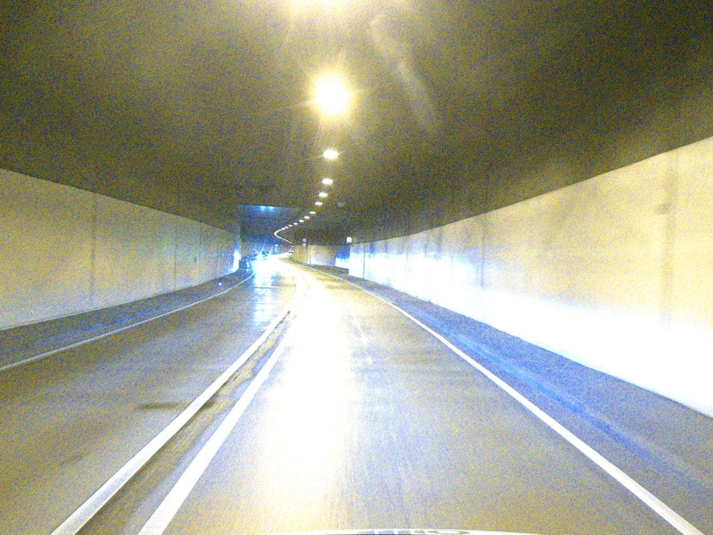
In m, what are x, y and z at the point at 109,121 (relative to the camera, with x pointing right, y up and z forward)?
(-6.24, 3.52, 18.34)

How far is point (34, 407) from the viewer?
307 inches

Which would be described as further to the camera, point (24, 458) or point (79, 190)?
point (79, 190)

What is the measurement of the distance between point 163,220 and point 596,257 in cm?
1781

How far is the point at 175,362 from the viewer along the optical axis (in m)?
11.1

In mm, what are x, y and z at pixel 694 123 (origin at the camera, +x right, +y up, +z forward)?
(3541, 1439, 7441)

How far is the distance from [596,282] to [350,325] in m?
7.65

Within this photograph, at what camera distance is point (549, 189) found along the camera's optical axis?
1271 centimetres

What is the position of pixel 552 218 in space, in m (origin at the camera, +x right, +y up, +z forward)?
(3.44, 0.83, 12.53)

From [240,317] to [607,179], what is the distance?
1152 cm

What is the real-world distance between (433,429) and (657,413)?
84.5 inches

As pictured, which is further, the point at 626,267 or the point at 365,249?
the point at 365,249

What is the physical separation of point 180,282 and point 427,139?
39.5 feet

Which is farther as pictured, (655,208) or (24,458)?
(655,208)

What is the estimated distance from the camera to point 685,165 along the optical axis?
25.0 feet

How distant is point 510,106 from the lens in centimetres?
1562

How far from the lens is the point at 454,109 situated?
16.9m

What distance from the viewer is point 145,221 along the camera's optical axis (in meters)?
22.5

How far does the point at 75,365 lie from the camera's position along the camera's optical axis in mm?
10829

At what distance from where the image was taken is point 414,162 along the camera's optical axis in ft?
86.0

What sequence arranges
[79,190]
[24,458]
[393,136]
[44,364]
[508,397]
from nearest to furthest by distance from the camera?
[24,458] → [508,397] → [44,364] → [79,190] → [393,136]

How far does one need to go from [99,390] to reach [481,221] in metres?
12.0

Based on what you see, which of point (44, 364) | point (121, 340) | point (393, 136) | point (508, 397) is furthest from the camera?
point (393, 136)
